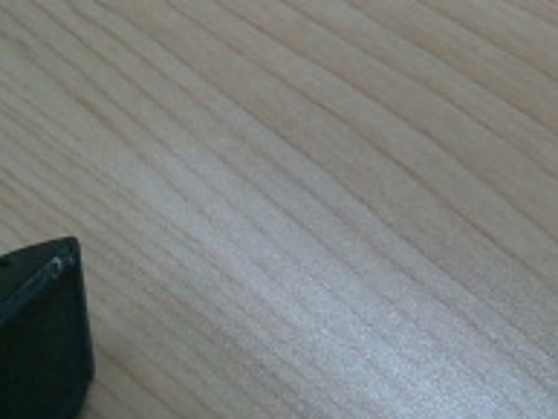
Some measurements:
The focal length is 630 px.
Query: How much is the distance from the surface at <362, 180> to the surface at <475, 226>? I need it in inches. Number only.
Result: 0.9
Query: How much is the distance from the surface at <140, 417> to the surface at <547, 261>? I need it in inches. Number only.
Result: 2.8
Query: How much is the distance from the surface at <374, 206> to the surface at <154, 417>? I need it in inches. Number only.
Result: 2.0
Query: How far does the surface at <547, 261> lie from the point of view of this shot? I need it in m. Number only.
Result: 0.104
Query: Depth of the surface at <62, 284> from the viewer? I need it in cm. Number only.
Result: 7.9
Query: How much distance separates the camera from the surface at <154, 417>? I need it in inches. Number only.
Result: 3.8
